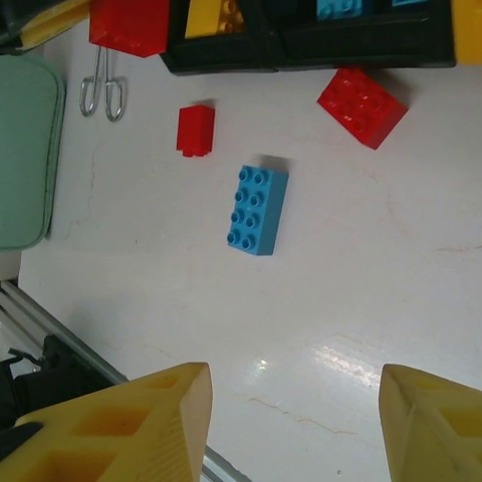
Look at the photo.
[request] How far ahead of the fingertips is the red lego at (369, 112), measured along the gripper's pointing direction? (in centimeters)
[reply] 18 centimeters
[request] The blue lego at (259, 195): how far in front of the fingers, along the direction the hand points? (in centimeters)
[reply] 20 centimeters
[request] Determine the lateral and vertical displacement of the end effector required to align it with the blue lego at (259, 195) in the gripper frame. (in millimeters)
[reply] left: 26 millimeters; down: 26 millimeters
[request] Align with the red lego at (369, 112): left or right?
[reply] right
